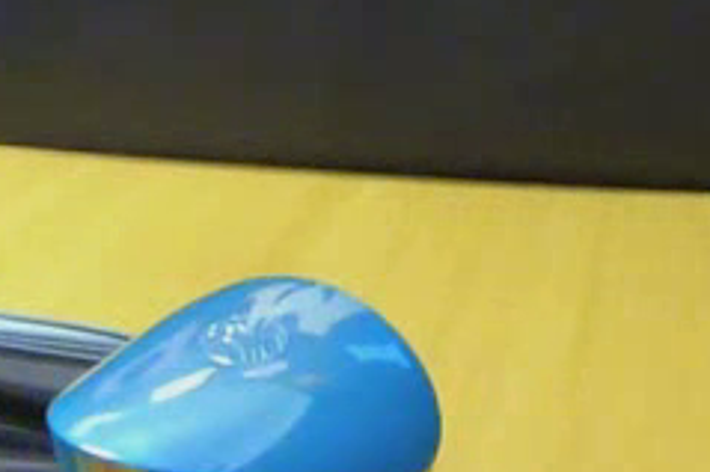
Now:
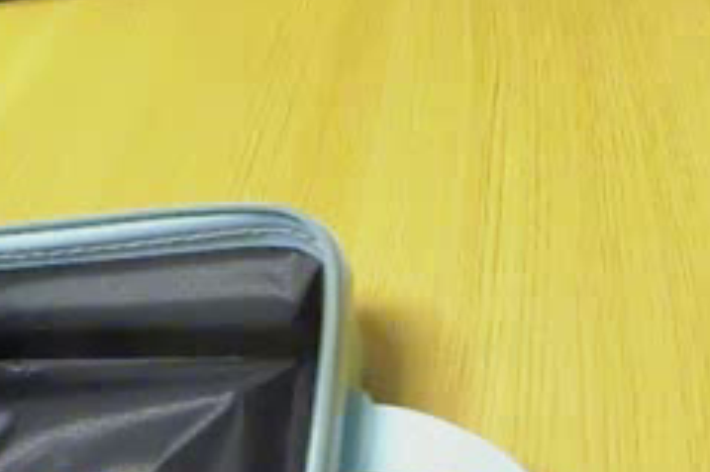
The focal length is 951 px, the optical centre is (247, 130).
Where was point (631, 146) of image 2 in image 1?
[459, 358]
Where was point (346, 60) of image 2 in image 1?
[273, 250]
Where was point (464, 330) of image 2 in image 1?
hidden
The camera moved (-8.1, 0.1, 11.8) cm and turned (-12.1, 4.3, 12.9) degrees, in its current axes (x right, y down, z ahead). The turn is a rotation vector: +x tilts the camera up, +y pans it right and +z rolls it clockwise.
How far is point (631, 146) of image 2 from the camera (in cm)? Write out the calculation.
In image 1: (459, 358)
Lens distortion: too large to triangulate
Depth by eye ≈ 41.3 cm
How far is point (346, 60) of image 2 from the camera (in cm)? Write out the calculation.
In image 1: (273, 250)
Lens distortion: too large to triangulate
Depth by eye ≈ 52.7 cm
